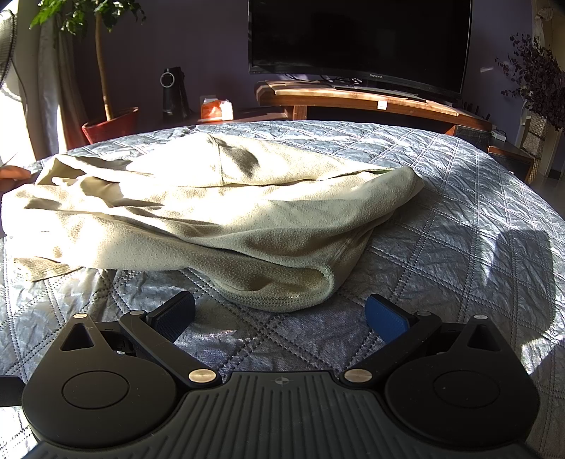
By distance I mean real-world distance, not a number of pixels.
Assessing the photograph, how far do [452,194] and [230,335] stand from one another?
0.296 metres

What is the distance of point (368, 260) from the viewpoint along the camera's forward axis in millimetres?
184

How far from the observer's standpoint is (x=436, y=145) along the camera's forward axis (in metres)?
0.421

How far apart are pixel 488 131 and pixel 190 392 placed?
154.3cm

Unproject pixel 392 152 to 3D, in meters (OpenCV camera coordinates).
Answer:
(0.170, -0.131, 0.365)

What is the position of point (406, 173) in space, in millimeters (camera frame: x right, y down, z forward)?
(112, -58, 214)

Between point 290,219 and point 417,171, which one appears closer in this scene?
point 290,219

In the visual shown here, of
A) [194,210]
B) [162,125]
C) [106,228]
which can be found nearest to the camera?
[106,228]

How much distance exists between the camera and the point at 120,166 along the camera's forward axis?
25.6 cm

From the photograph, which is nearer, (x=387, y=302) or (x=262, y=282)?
(x=387, y=302)

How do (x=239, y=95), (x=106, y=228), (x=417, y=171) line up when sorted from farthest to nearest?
(x=239, y=95) → (x=417, y=171) → (x=106, y=228)

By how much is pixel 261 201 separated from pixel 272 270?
8.5cm

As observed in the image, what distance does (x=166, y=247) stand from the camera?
0.144 m

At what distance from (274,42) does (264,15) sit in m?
0.124

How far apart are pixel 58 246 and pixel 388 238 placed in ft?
0.910

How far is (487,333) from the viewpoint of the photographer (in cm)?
6.5

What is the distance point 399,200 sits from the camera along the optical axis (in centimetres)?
20.0

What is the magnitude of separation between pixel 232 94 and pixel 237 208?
104.5 cm

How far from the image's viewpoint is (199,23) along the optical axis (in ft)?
2.581

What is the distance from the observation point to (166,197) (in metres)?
0.228

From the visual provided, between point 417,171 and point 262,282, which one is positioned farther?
point 417,171

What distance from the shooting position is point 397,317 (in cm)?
9.8

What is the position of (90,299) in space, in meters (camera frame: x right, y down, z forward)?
(-0.132, 0.043, 0.143)
